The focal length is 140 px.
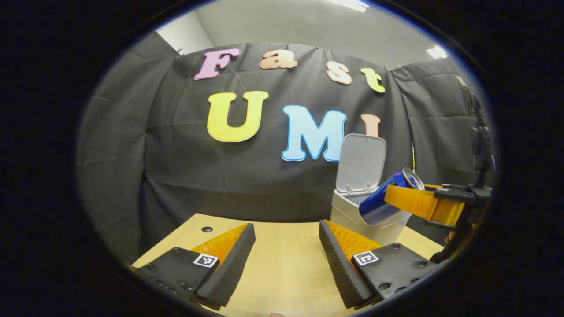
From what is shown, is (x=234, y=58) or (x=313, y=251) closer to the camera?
(x=313, y=251)

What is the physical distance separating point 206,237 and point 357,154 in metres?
0.708

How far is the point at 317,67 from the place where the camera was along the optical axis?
797 millimetres

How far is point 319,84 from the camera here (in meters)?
0.801

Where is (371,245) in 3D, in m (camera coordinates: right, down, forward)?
(0.072, 0.076, 0.074)

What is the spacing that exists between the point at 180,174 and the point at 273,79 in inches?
34.79

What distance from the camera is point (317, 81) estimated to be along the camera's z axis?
799 millimetres

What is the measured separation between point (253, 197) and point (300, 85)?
2.716ft

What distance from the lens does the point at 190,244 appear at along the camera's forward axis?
0.373m

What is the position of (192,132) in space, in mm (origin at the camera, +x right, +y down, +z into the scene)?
(-504, -185, 680)

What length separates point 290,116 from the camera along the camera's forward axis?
2.495 feet

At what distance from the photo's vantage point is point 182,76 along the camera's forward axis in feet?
2.214

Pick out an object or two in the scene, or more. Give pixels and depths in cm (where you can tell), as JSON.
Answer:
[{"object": "table", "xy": [282, 263], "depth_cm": 36.0}, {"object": "pop can", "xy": [380, 197]}, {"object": "bin", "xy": [376, 234], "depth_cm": 24.0}]

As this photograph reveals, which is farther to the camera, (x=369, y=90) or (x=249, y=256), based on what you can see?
(x=369, y=90)

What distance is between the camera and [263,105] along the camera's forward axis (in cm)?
76.0

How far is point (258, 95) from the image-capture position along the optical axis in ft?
2.450

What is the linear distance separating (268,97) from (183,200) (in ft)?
2.875
